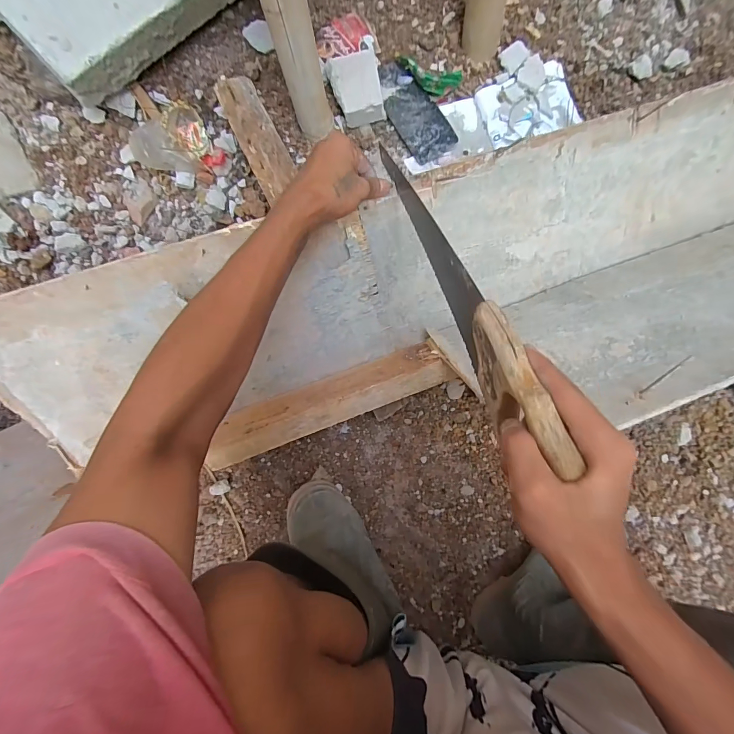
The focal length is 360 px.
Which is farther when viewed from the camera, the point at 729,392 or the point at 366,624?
the point at 729,392

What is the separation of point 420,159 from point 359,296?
0.868ft

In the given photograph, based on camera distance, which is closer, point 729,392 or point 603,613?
point 603,613

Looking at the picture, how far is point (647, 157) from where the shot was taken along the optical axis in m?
0.482

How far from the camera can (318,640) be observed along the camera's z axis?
219mm

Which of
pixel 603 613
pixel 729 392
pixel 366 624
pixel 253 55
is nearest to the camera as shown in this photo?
pixel 603 613

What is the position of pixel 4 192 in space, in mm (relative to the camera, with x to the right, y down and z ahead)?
(-499, -240, 497)

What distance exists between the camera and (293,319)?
1.482ft

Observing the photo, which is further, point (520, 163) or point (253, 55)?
point (253, 55)

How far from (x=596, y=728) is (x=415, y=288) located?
1.660 ft

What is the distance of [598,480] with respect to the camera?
203 mm

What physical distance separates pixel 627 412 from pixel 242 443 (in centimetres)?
41.4

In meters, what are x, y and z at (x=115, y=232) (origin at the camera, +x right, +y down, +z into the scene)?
(-0.375, -0.201, 0.537)

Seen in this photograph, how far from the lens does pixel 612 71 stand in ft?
1.907

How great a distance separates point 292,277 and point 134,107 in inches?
14.25

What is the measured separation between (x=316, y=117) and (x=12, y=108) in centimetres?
41.6

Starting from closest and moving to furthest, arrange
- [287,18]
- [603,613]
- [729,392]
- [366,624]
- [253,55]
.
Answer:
[603,613] → [366,624] → [287,18] → [253,55] → [729,392]

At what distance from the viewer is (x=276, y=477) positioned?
1.812 ft

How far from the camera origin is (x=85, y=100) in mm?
466

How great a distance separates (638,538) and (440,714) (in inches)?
18.68

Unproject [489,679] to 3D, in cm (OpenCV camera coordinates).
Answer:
(13.2, 33.6, 38.7)

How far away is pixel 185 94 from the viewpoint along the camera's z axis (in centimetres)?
54.1

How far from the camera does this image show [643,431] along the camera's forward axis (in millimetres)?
593
